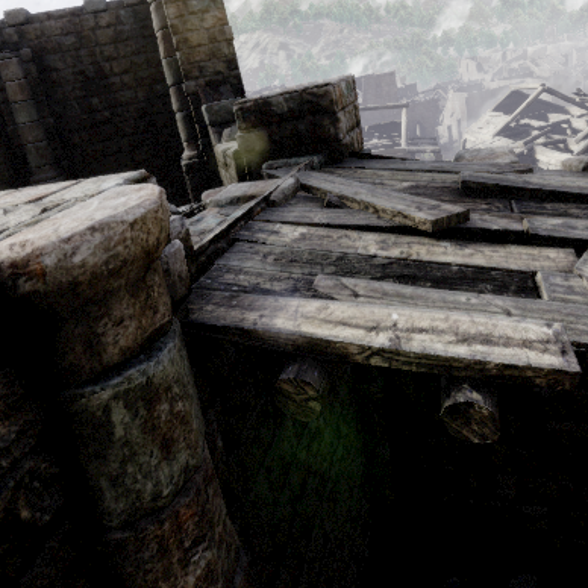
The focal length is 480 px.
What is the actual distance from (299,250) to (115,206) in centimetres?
187

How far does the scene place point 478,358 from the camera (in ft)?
7.14

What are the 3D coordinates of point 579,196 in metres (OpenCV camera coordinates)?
(2.47, -0.86, 4.29)

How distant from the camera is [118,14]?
1345cm

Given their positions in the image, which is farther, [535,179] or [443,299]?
[535,179]

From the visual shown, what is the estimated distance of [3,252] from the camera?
1.51 meters

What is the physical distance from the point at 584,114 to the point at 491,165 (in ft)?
136

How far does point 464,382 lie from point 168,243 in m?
1.52

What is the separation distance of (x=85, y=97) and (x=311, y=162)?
11.9 meters

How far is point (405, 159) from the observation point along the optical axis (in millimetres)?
5739

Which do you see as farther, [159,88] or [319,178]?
[159,88]

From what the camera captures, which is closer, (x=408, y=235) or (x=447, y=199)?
(x=408, y=235)

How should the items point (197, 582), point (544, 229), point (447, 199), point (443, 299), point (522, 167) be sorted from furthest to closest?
point (522, 167)
point (447, 199)
point (544, 229)
point (443, 299)
point (197, 582)

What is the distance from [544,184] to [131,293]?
4083 mm

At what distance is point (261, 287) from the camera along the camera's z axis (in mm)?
2980

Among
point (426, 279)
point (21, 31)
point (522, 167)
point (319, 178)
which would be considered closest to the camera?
point (426, 279)

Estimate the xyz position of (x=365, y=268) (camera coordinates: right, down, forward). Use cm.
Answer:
(46, -17, 319)

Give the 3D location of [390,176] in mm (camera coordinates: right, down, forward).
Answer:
(1033, -1271, 5167)

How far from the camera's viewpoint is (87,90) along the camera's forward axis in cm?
1399

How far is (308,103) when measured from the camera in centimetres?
550

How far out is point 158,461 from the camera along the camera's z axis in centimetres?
195

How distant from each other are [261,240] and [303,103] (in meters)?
2.69

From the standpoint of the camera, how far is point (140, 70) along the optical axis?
14223mm
